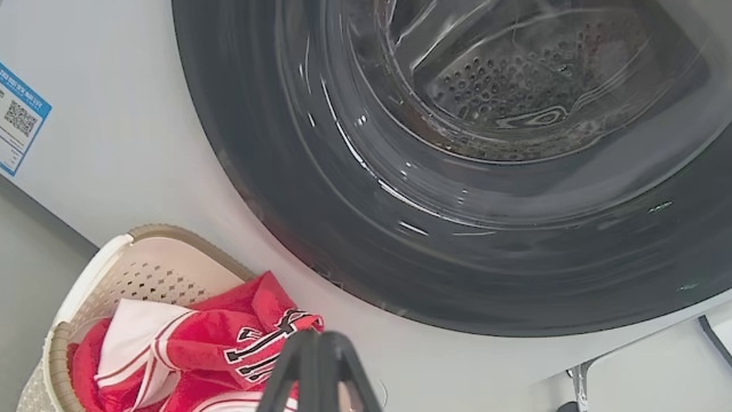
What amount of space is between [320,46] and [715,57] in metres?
0.267

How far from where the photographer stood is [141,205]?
50.7 centimetres

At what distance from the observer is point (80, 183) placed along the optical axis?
0.504 meters

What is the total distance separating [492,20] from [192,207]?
29.1 cm

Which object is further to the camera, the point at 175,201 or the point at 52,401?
the point at 175,201

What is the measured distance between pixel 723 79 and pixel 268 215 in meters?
0.331

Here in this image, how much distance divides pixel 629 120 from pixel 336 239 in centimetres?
23.5

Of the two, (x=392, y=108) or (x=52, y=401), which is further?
(x=392, y=108)

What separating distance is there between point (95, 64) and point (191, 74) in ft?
0.341

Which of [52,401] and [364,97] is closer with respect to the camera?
[52,401]

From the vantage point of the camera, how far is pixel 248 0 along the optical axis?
1.240ft

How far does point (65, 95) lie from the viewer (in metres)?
0.458

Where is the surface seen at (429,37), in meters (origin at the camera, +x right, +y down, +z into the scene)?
(0.048, -0.127, 0.448)

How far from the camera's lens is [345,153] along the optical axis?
43.5 centimetres

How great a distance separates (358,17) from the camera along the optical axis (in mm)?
436

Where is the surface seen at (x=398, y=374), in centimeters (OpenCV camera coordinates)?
(3.4, 17.6, 57.7)

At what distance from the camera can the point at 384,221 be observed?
441mm

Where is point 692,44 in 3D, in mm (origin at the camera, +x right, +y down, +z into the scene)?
(218, -108, 405)

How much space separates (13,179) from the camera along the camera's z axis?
512 millimetres

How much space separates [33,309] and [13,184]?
0.464 ft

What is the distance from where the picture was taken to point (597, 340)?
1.691ft
